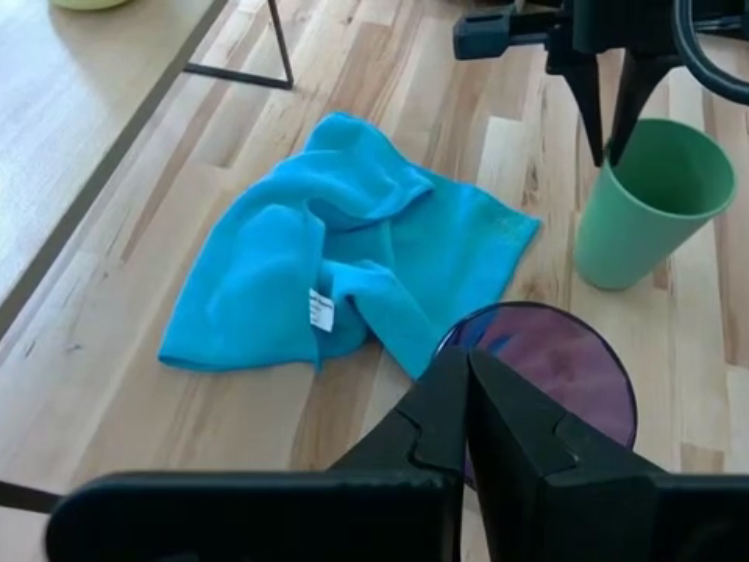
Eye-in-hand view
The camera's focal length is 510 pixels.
Measured at the fingertips, my distance to the blue cloth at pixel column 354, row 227 is 31.5cm.
